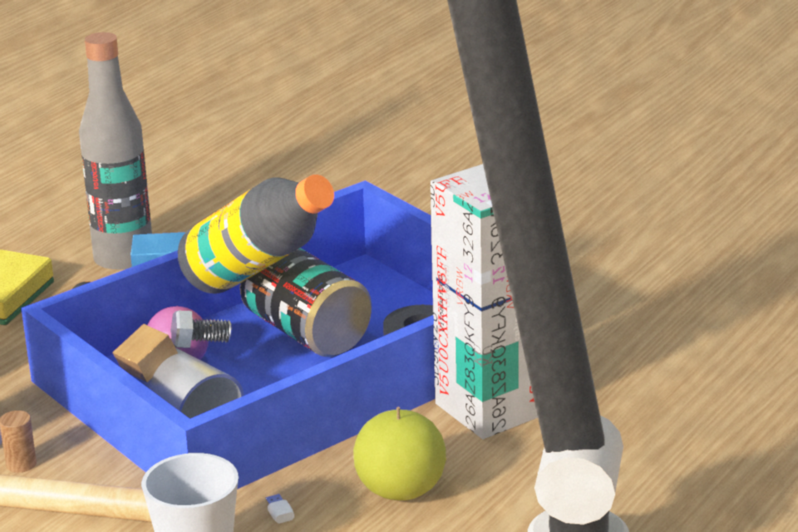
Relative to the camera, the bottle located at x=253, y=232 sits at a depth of 1.7 m.
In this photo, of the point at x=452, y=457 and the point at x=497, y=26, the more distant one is the point at x=452, y=457.
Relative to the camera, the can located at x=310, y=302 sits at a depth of 1.8 m.
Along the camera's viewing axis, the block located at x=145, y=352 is 1.7 m out.
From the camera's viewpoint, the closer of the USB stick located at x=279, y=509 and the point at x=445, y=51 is the USB stick located at x=279, y=509.
